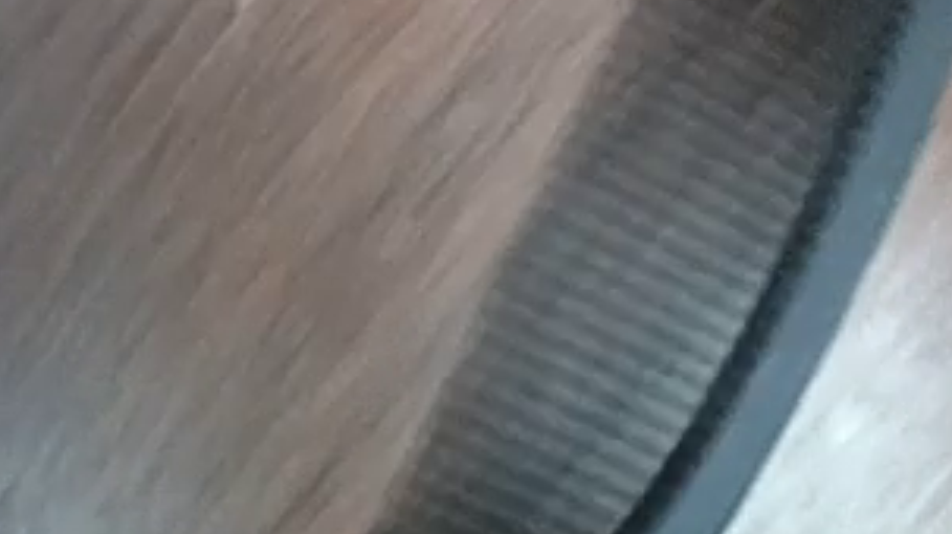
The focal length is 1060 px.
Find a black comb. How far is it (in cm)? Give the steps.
Pixel: (746, 196)
Edge pixels: (482, 306), (775, 444)
Span in pixels = √((775 − 482)² + (444 − 306)²) = 324 px
Real span ≈ 2.8 cm
Depth = focal length × real span / span in pixels = 1060 × 2.8 / 324 = 9.2 cm
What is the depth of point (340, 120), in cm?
8.5
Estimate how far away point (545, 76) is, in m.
0.084
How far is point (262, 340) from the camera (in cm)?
8.7
